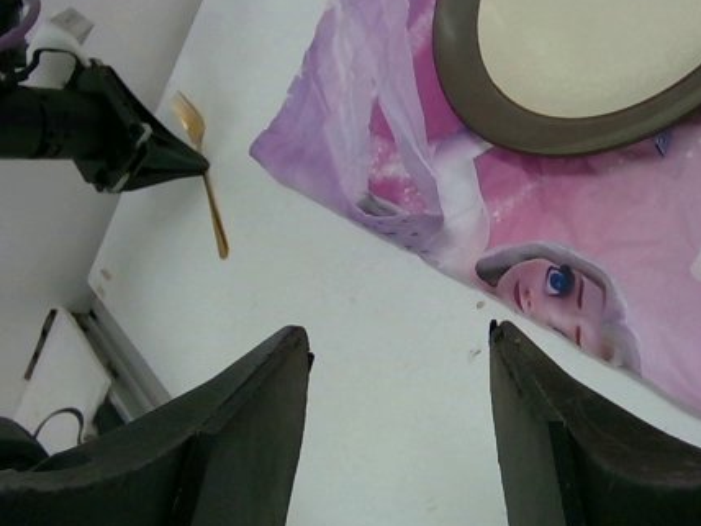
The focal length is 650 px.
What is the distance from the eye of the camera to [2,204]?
2.410 ft

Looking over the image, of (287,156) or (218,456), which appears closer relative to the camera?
(218,456)

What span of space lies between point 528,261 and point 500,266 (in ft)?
0.06

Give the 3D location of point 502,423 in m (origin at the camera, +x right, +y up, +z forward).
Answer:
(0.030, -0.031, 0.125)

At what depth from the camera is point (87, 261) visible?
0.81 meters

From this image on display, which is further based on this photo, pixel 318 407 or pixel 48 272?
pixel 48 272

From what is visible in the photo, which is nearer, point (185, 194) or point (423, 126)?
point (423, 126)

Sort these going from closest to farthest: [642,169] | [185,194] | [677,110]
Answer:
[677,110]
[642,169]
[185,194]

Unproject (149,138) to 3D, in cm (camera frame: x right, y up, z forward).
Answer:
(-16.5, 10.4, 55.5)

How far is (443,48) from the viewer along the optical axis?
1.269ft

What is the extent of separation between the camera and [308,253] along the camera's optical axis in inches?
19.16

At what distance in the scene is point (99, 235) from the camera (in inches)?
31.48

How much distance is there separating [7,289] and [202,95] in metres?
0.33

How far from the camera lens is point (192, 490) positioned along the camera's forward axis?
77 millimetres

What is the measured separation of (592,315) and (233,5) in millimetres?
531

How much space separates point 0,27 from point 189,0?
0.31m

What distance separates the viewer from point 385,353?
1.337ft

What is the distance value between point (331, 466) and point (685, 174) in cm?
27.5

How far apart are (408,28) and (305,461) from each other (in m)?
0.30

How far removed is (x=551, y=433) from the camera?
8.1cm

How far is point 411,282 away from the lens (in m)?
0.40

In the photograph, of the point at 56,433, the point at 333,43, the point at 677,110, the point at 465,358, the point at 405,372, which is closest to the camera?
the point at 677,110

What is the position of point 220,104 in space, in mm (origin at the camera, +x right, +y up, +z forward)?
(-125, 154, 642)
